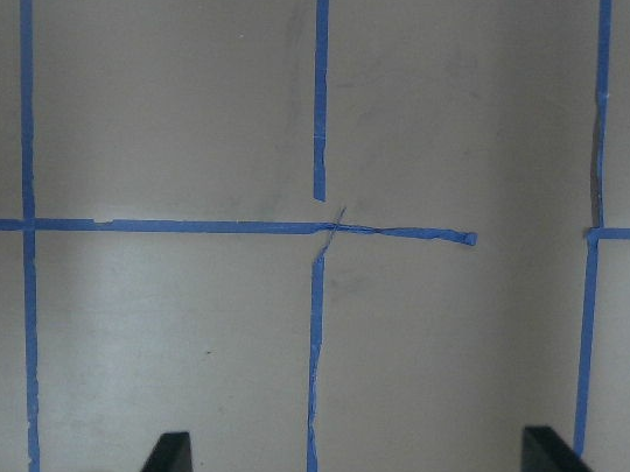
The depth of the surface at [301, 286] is 470 millimeters.
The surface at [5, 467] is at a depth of 471 millimeters.
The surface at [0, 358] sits 465 millimeters from the camera.
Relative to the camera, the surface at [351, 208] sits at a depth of 467 millimeters.
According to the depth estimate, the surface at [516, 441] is 486 millimeters from the camera.
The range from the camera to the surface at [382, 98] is 461 millimeters.
